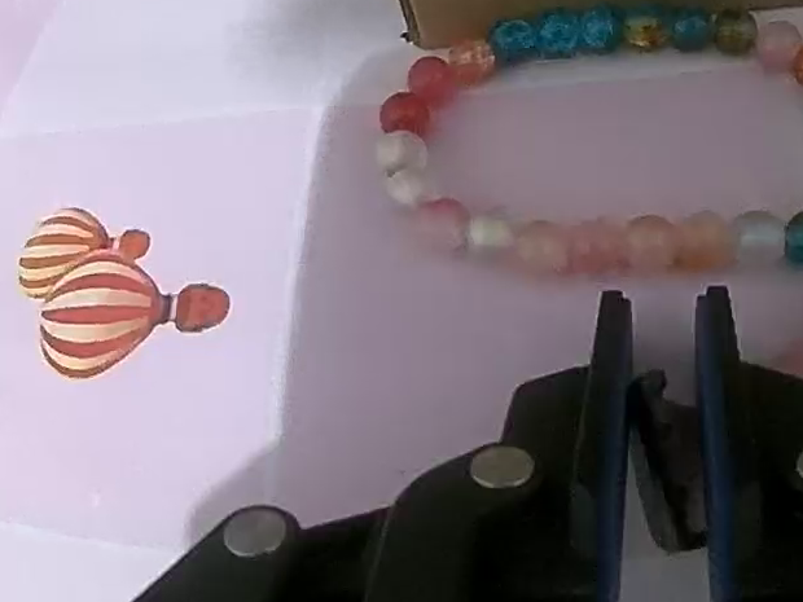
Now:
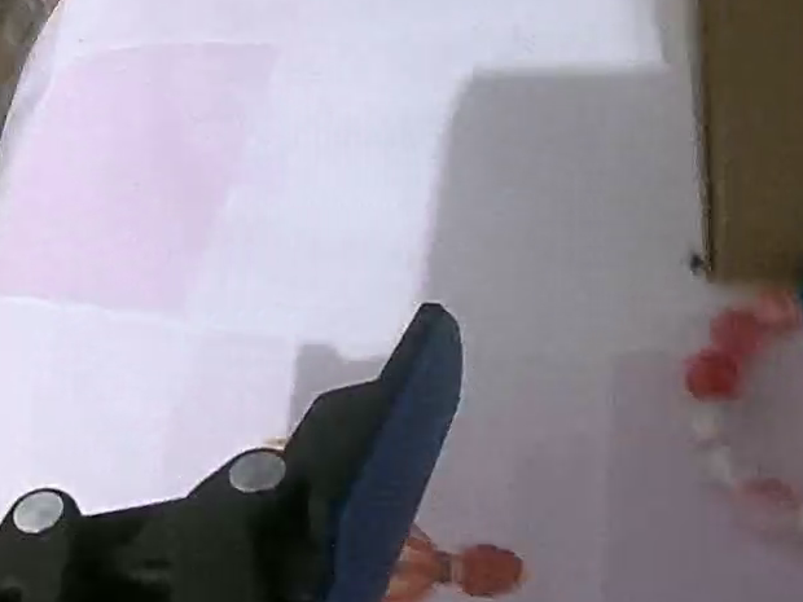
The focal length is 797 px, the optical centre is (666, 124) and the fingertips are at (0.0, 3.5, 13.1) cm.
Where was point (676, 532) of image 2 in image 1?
[361, 255]
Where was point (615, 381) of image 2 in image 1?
[324, 129]
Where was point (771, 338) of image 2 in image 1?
[461, 83]
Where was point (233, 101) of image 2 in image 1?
out of view
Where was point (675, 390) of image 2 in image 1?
[372, 130]
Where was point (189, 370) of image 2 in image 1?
out of view
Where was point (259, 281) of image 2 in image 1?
[55, 94]
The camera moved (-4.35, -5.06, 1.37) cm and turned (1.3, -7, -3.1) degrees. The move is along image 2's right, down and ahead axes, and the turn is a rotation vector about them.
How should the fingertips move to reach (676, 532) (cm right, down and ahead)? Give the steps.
Match in image 1: (361, 255)
Lens distortion: too large to triangulate
Estimated depth ≈ 13.5 cm
Right of the camera ≈ 0.2 cm
Down from the camera ≈ 7.6 cm
Offset = (right, down, depth) − fingertips = (0.2, 7.6, 13.5) − (0.0, 3.5, 13.1) = (0.2, 4.1, 0.4) cm
Between the fingers? no
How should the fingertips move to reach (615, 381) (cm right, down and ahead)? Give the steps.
Match in image 1: (324, 129)
Lens distortion: large, but it has little effect on this depth
Without the rotation = (324, 129) rotated by (-1.3, 7, 3.1) degrees = (434, 131)
Shift in y = 131 − 381 = -250 px
Pixels from centre = 131 − 124 = 7 px
Depth = (focal length × move down − pixels from centre × move ahead) ÷ shift = (797 × (-5.06) − 7 × 1.37) ÷ (-250) = (-4032.82 − 9.59) ÷ (-250) = -4042.41 ÷ (-250) = 16.2 cm
Right of the camera ≈ -1.1 cm
Down from the camera ≈ 5.4 cm
Offset = (right, down, depth) − fingertips = (-1.1, 5.4, 16.2) − (0.0, 3.5, 13.1) = (-1.1, 1.9, 3.1) cm
Between the fingers? no
